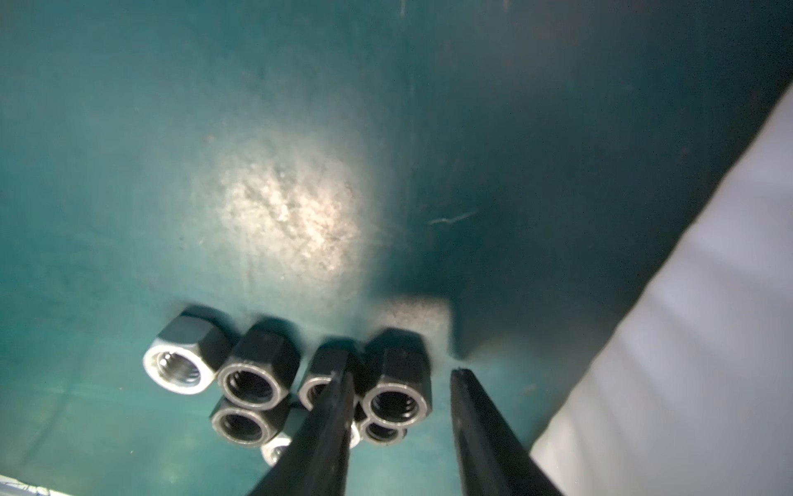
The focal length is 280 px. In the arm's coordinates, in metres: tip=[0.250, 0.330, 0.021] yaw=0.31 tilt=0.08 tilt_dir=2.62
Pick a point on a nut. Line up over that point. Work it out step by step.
Nut: pixel (395, 401)
Where the gripper would land: (396, 392)
Gap right in the image: about -0.001 m
Gap up in the image: about -0.004 m
Image right, in the arm's axes = (cos(yaw), sin(yaw)) = (cos(0.31), sin(0.31)) = (0.952, 0.305)
Image up, in the arm's axes = (-sin(yaw), cos(yaw)) = (-0.305, 0.952)
Move = gap right * image right + gap up * image up = -0.001 * (0.952, 0.305) + (-0.004) * (-0.305, 0.952) = (0.000, -0.004) m
New position = tip + move = (0.250, 0.330) + (0.000, -0.004) = (0.250, 0.326) m
Length of the move = sqrt(0.000^2 + (-0.004)^2) = 0.004 m
Lined up already (within 0.02 m)? 0.004 < 0.02, so yes
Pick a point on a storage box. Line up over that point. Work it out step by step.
Storage box: pixel (687, 343)
Where the gripper would land: (396, 392)
Gap right in the image: about 0.085 m
Gap up in the image: about 0.027 m
Image right, in the arm's axes = (cos(yaw), sin(yaw)) = (cos(0.31), sin(0.31)) = (0.952, 0.305)
Image up, in the arm's axes = (-sin(yaw), cos(yaw)) = (-0.305, 0.952)
Move = gap right * image right + gap up * image up = 0.085 * (0.952, 0.305) + 0.027 * (-0.305, 0.952) = (0.073, 0.052) m
New position = tip + move = (0.250, 0.330) + (0.073, 0.052) = (0.323, 0.382) m
Length of the move = sqrt(0.073^2 + 0.052^2) = 0.090 m
Lined up already (within 0.02 m)? 0.090 >= 0.02, so no
